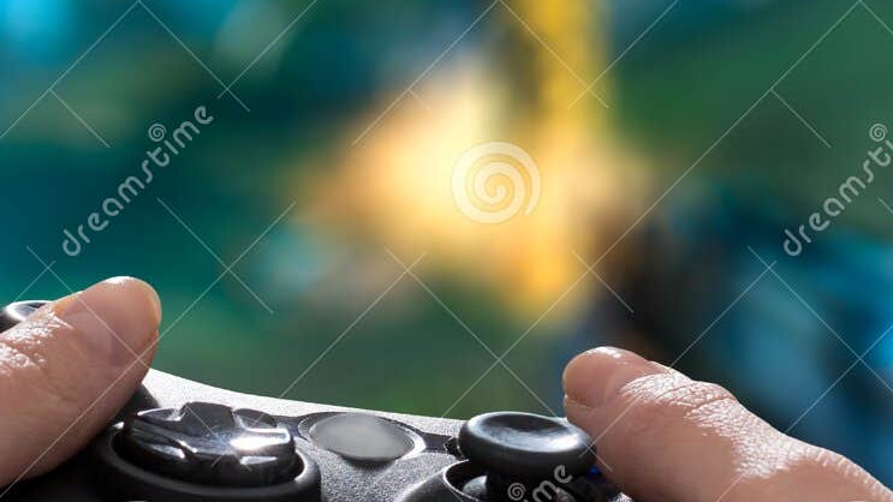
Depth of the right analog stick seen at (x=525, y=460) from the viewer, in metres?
0.246 meters
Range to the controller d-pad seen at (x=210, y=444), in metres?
0.247 meters
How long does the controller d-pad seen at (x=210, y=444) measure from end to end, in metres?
0.025 meters
